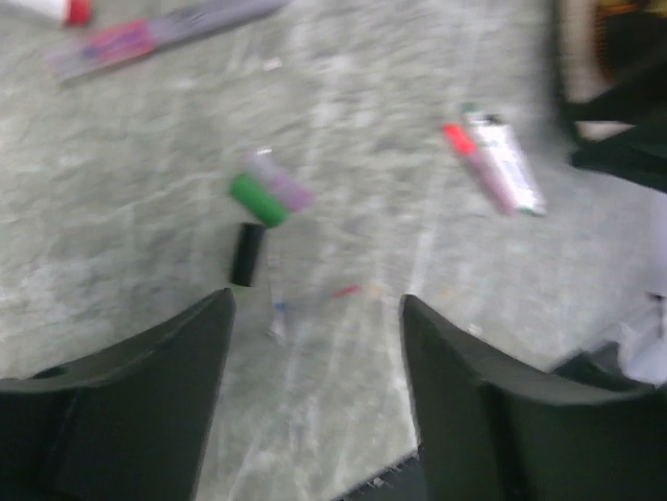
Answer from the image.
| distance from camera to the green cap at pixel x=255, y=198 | 0.197m |
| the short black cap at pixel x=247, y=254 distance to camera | 0.197m |
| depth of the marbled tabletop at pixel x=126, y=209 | 0.171m |
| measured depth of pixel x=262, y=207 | 0.200m |
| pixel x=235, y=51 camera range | 0.195m |
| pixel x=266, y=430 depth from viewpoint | 0.219m |
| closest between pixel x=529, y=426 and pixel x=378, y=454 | pixel x=529, y=426 |
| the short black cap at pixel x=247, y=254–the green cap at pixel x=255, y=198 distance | 0.027m |
